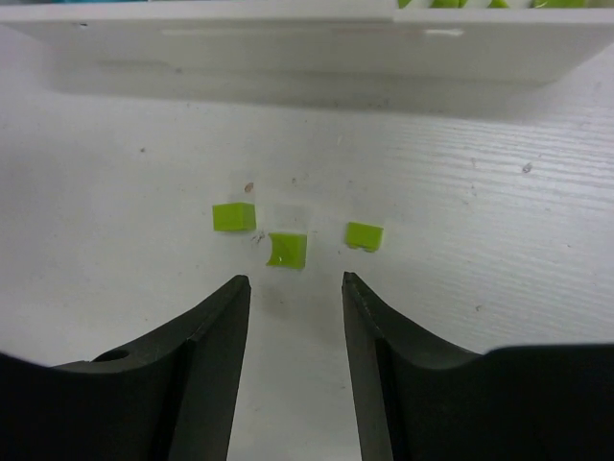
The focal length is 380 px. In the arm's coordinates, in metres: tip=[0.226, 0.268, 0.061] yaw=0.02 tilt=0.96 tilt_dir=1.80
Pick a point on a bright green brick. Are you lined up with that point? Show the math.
Bright green brick: at (231, 216)
Where the gripper would land if lowered straight down: (321, 276)
Gap right in the image ≈ -0.039 m
Gap up in the image ≈ 0.029 m
Image right, in the arm's axes = (cos(yaw), sin(yaw)) = (cos(0.02), sin(0.02)) = (1.000, 0.020)
Image up, in the arm's axes = (-sin(yaw), cos(yaw)) = (-0.020, 1.000)
Move = gap right × image right + gap up × image up = -0.039 × (1.000, 0.020) + 0.029 × (-0.020, 1.000) = (-0.040, 0.028) m
Target = tip + move = (0.226, 0.268) + (-0.040, 0.028) = (0.186, 0.296) m
Length of the move = √((-0.040)² + 0.028²) = 0.049 m
Lined up (within 0.02 m)? 0.049 ≥ 0.02, so no
